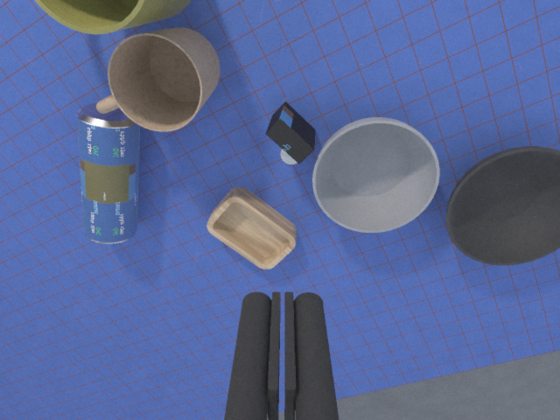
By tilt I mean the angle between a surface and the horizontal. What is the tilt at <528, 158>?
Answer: around 40°
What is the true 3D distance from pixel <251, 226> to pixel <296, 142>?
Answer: around 13.4 centimetres
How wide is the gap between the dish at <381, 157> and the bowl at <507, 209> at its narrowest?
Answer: around 1.9 centimetres
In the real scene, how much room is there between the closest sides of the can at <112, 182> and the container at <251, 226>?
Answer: around 7.4 centimetres
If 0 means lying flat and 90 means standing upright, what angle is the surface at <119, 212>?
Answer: around 43°
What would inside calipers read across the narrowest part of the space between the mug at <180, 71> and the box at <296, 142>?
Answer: around 5.5 centimetres
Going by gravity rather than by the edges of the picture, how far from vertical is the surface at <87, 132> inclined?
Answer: around 74°
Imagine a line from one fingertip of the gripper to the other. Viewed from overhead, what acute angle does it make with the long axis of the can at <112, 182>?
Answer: around 78°
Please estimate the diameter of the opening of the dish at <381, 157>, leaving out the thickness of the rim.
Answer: around 10.3 centimetres
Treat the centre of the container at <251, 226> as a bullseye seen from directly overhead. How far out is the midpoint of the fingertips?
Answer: around 15.6 centimetres
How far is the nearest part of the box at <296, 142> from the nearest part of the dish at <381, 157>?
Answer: around 0.7 centimetres
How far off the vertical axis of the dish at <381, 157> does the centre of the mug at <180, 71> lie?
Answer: around 19.3 centimetres
